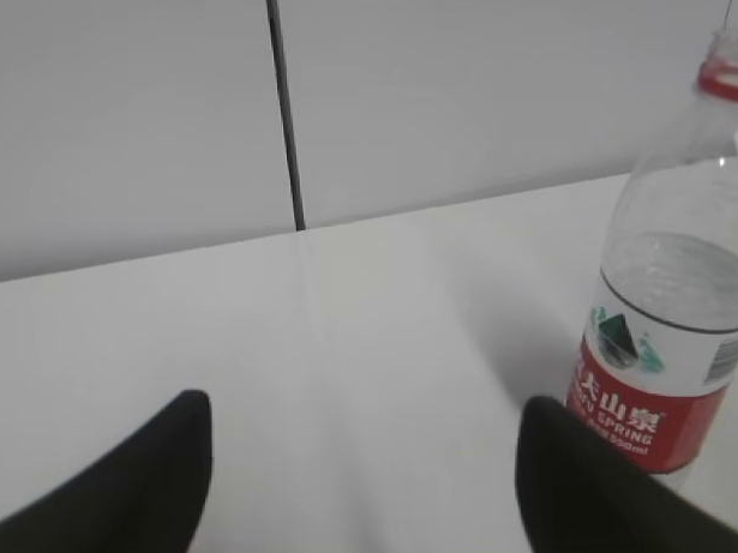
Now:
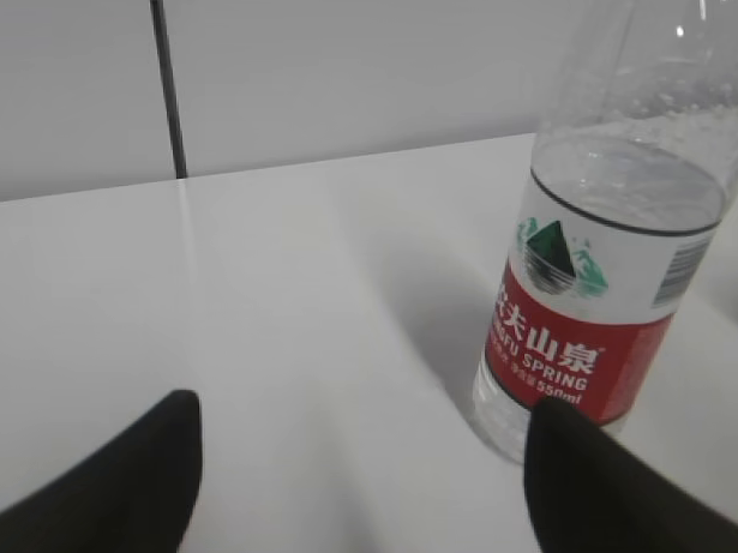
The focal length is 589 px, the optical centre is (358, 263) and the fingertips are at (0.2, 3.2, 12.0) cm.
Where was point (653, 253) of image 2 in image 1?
[700, 346]
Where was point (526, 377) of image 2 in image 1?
[600, 430]
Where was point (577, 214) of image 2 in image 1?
[637, 312]
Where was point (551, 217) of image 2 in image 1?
[616, 310]
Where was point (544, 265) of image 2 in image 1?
[612, 345]
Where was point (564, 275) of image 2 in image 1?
[628, 355]
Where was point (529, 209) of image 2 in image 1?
[600, 299]
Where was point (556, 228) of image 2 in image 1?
[620, 319]
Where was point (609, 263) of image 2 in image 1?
[664, 350]
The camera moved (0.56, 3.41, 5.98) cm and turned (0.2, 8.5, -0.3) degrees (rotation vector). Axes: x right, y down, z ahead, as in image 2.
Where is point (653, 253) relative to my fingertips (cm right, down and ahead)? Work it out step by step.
In image 1: (700, 346)
Lens distortion: small
Without the rotation = (700, 346) rotated by (-0.2, -8.5, 0.3) degrees = (591, 344)
Parallax in y = 344 - 253 = 91 px
Pixels from centre = 344 - 263 = 81 px
Depth = (focal length * move down - pixels from centre * move ahead) / parallax = (589 * 3.41 - 81 * 5.98) / 91 = (2008.49 - 484.38) / 91 = 1524.11 / 91 = 16.7 cm
Right of the camera = (x - centre x) * depth / focal length = (653 - 358) * 16.7 / 589 = 8.4 cm
Down from the camera = (y - centre y) * depth / focal length = (253 - 263) * 16.7 / 589 = -0.3 cm
Offset = (right, down, depth) - fingertips = (8.4, -0.3, 16.7) - (0.2, 3.2, 12.0) = (8.2, -3.5, 4.7) cm
Between the fingers? no
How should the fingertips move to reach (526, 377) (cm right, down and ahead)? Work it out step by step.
In image 1: (600, 430)
Lens distortion: small
Without the rotation = (600, 430) rotated by (-0.2, -8.5, 0.3) degrees = (502, 425)
Parallax in y = 425 - 377 = 48 px
Pixels from centre = 425 - 263 = 162 px
Depth = (focal length * move down - pixels from centre * move ahead) / parallax = (589 * 3.41 - 162 * 5.98) / 48 = (2008.49 - 968.76) / 48 = 1039.73 / 48 = 21.7 cm
Right of the camera = (x - centre x) * depth / focal length = (526 - 358) * 21.7 / 589 = 6.2 cm
Down from the camera = (y - centre y) * depth / focal length = (377 - 263) * 21.7 / 589 = 4.2 cm
Offset = (right, down, depth) - fingertips = (6.2, 4.2, 21.7) - (0.2, 3.2, 12.0) = (6.0, 1.0, 9.7) cm
Between the fingers? no
